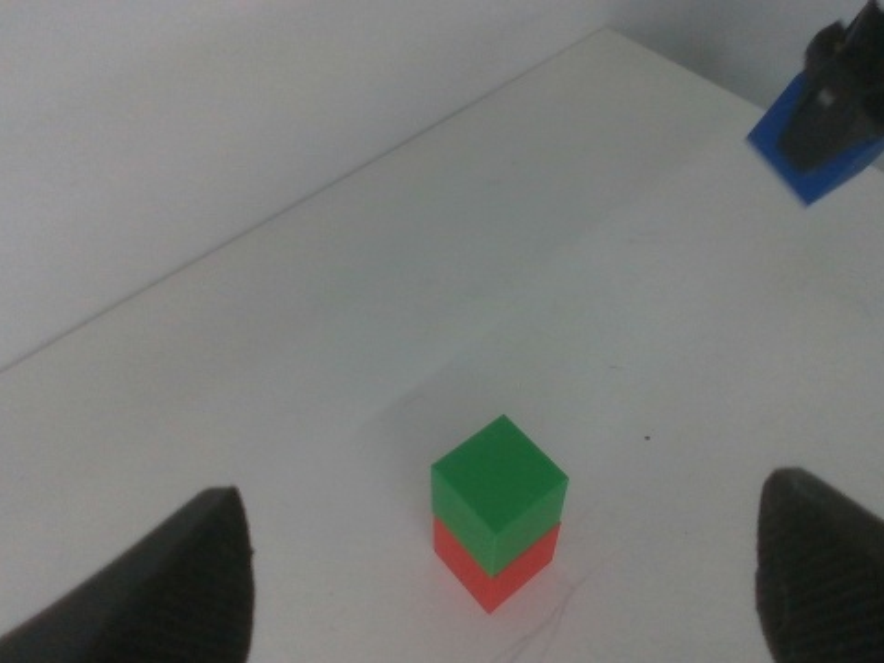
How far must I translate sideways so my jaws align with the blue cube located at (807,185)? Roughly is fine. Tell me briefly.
Something like 147 millimetres to the right.

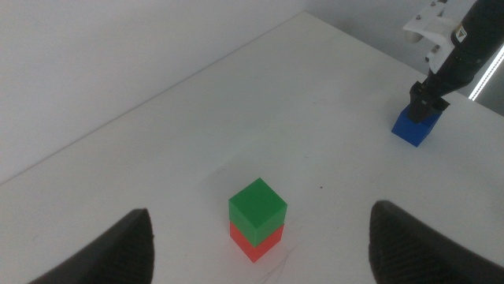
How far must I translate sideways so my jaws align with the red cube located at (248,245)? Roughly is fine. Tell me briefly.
Something like 8 millimetres to the left.

